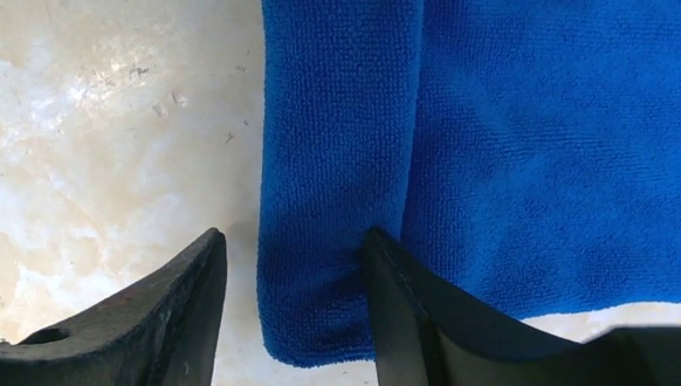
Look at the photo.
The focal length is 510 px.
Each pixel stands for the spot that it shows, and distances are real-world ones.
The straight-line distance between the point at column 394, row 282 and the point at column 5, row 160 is 4.5 inches.
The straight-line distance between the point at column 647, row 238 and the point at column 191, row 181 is 5.8 inches.
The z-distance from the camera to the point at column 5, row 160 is 5.4 inches.
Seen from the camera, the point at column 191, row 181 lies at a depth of 5.9 inches.
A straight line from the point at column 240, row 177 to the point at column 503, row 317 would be 3.5 inches long.
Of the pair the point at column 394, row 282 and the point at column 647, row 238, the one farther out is the point at column 647, row 238.
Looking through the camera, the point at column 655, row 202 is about 6.5 inches away.
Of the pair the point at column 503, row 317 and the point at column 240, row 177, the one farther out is the point at column 240, row 177.
